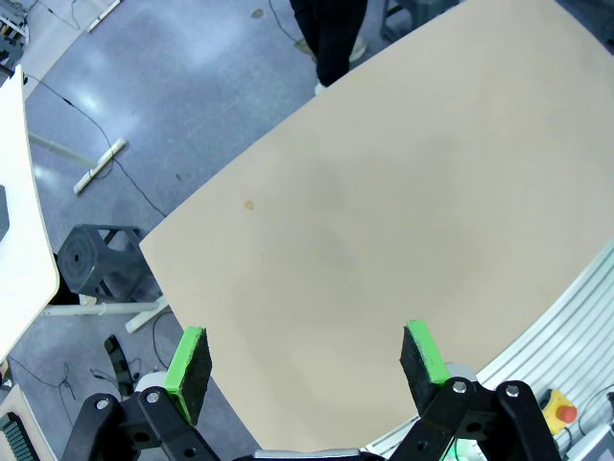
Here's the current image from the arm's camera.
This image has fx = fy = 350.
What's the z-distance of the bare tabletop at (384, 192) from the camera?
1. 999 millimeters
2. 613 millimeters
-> 2. 613 millimeters
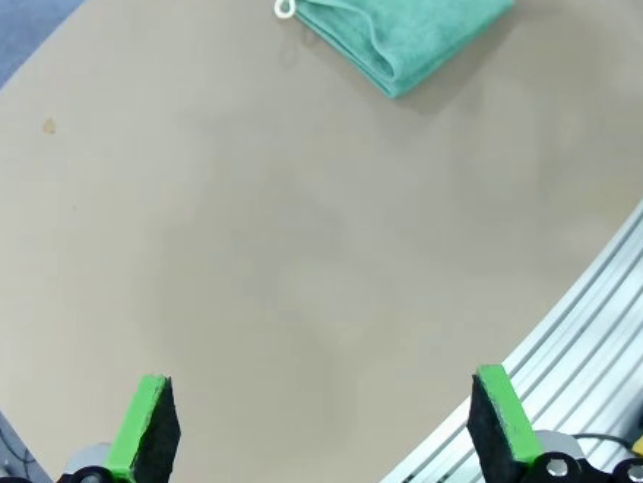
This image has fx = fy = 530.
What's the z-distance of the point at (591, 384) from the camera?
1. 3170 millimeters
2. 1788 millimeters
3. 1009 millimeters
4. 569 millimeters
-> 4. 569 millimeters
